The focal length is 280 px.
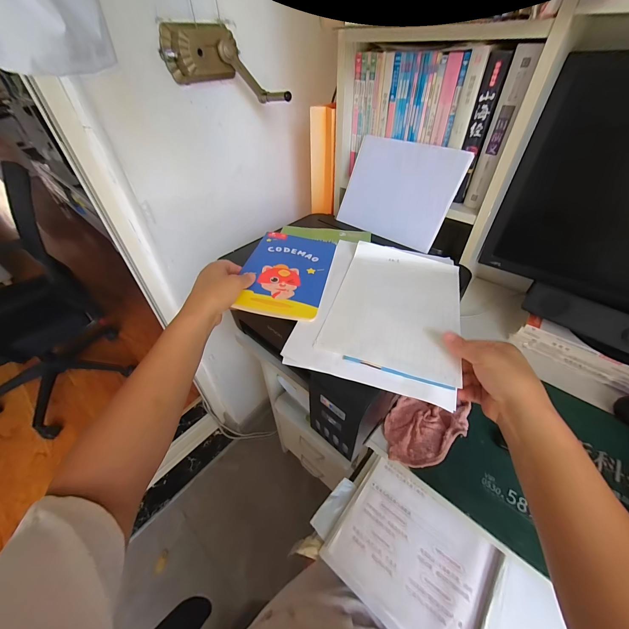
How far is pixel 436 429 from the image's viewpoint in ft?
1.482

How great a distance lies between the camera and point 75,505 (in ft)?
0.803

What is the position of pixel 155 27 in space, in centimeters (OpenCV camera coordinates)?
(-25.7, -46.4, 45.2)

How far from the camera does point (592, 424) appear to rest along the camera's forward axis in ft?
1.649

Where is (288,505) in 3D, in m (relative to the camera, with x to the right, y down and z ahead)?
(-0.092, 0.677, 0.988)

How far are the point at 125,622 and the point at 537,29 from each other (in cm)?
145.1

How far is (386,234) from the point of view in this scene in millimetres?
576

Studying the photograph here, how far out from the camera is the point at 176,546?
3.072ft

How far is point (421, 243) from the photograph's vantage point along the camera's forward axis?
20.76 inches

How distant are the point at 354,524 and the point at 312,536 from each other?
0.073 meters

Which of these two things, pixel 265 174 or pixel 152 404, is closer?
pixel 152 404

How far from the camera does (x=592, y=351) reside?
1.706ft

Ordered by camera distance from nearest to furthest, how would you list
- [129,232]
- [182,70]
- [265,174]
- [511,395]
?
[511,395] < [182,70] < [129,232] < [265,174]

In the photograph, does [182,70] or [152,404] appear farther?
[182,70]

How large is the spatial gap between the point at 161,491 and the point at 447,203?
1308 millimetres

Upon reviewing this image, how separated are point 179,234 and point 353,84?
47.1 centimetres

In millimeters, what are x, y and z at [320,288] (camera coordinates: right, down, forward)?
(10, -40, 439)

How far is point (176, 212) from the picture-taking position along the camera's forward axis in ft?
1.978

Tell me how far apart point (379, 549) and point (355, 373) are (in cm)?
33.9

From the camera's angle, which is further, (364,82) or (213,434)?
(213,434)

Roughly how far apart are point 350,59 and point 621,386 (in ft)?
2.503

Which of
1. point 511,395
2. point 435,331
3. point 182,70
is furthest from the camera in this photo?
point 182,70

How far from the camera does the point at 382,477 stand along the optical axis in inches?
20.60
